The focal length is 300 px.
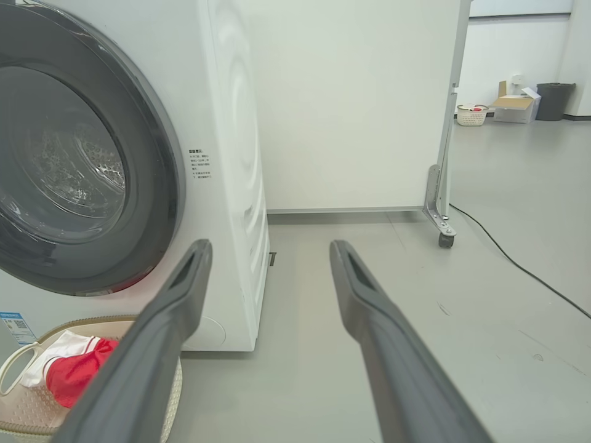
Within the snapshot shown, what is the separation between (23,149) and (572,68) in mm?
3734

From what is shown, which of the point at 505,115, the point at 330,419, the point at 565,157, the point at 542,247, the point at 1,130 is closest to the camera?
the point at 1,130

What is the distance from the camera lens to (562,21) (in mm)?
2640

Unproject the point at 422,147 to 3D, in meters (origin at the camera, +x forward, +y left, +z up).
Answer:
(1.087, -0.423, 0.251)

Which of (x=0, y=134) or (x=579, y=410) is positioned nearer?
(x=0, y=134)

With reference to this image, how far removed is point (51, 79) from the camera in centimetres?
36.3

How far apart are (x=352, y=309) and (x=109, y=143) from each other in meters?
0.47

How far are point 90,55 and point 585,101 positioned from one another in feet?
11.66

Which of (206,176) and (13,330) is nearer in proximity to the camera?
(206,176)

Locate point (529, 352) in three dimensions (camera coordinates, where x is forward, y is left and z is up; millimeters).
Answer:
(661, -472, -266)

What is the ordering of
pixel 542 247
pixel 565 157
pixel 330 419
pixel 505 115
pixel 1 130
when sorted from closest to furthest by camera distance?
1. pixel 1 130
2. pixel 330 419
3. pixel 542 247
4. pixel 565 157
5. pixel 505 115

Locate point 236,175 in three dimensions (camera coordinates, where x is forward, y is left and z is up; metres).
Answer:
(0.521, 0.105, 0.082)

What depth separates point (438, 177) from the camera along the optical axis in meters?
1.14

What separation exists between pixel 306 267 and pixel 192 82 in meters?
0.68

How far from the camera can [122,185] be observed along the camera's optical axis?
1.529 feet

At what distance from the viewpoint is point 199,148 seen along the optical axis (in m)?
0.43

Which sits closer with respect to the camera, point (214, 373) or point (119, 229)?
point (119, 229)

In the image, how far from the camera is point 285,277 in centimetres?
92.3

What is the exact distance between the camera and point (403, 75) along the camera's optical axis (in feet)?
3.20

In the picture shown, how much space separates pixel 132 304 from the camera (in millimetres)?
574

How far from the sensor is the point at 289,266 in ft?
3.18

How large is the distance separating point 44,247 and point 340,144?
90.2 cm

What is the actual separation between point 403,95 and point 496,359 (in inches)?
30.23
